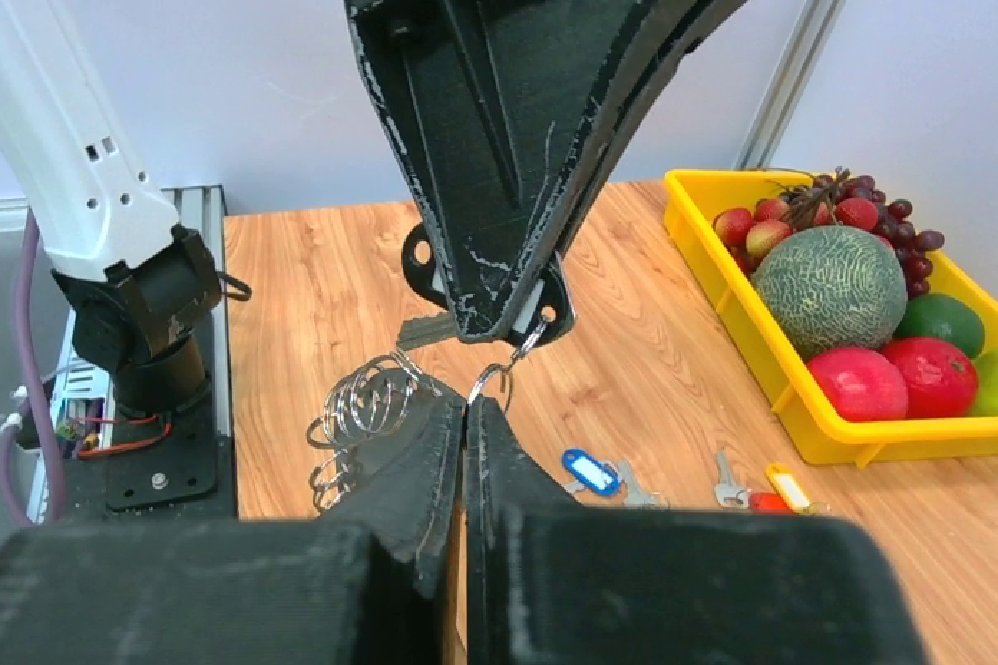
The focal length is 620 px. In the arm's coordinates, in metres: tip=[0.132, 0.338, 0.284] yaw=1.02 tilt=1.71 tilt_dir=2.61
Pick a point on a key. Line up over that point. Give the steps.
Key: pixel (426, 330)
Going straight down, the gripper lands: below the image
Offset right in the image: about -0.005 m
Offset up in the image: about 0.025 m
Image right, in the arm's axes = (cos(yaw), sin(yaw)) = (cos(1.02), sin(1.02)) = (0.523, 0.852)
Image up, in the arm's axes = (-sin(yaw), cos(yaw)) = (-0.852, 0.523)
Move = offset right * image right + offset up * image up = -0.005 * (0.523, 0.852) + 0.025 * (-0.852, 0.523) = (-0.024, 0.009) m
Target = tip + move = (0.132, 0.338) + (-0.024, 0.009) = (0.108, 0.347) m
Length of the move = sqrt((-0.024)^2 + 0.009^2) = 0.026 m
Lined up before the move (within 0.02 m)? 0.026 >= 0.02, so no
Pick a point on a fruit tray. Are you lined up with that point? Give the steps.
Fruit tray: pixel (835, 440)
Going straight down, the gripper lands: below the image
Offset right in the image: about 0.301 m
Offset up in the image: about 0.190 m
Image right, in the arm's axes = (cos(yaw), sin(yaw)) = (cos(1.02), sin(1.02)) = (0.523, 0.852)
Image up, in the arm's axes = (-sin(yaw), cos(yaw)) = (-0.852, 0.523)
Move = offset right * image right + offset up * image up = 0.301 * (0.523, 0.852) + 0.190 * (-0.852, 0.523) = (-0.004, 0.356) m
Target = tip + move = (0.132, 0.338) + (-0.004, 0.356) = (0.128, 0.694) m
Length of the move = sqrt((-0.004)^2 + 0.356^2) = 0.356 m
Lined up (within 0.02 m)? 0.356 >= 0.02, so no
